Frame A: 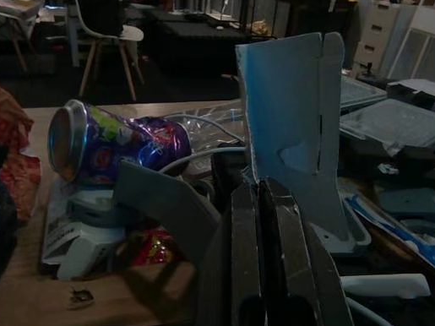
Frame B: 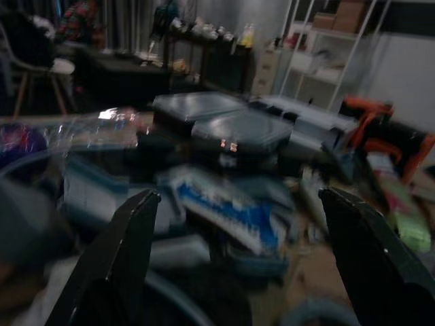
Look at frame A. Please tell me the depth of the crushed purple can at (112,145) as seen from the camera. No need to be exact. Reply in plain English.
The crushed purple can at (112,145) lies at roughly 25 centimeters from the camera.
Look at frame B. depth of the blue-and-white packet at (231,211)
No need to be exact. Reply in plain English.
The blue-and-white packet at (231,211) lies at roughly 23 centimeters from the camera.
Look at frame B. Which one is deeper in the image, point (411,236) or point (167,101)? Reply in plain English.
Of point (167,101) and point (411,236), the one with the larger depth is point (167,101).
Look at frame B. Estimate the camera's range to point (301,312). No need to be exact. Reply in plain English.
In camera coordinates, point (301,312) has a depth of 18 centimeters.
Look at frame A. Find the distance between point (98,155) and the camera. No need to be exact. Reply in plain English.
The camera is separated from point (98,155) by 24 centimeters.
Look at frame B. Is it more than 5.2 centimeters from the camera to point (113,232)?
Yes.
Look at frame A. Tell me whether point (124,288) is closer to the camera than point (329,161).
No.
